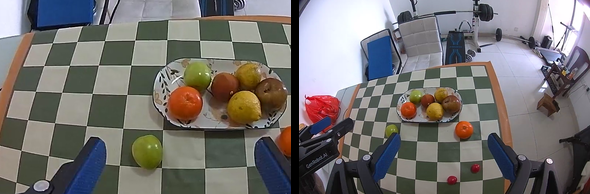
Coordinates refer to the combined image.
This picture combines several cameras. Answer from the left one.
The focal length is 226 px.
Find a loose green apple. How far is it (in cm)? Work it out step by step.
Position in the image: (147, 150)
Edges: (131, 151), (163, 151)
Span in pixels = 163 − 131 = 32 px
True span ≈ 5.4 cm
Depth = focal length × true span / span in pixels = 226 × 5.4 / 32 = 38.1 cm
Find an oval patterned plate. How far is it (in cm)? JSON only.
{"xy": [163, 82], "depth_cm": 46.2}
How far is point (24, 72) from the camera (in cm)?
49.6
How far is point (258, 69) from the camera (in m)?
0.427
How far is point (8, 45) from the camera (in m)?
0.548
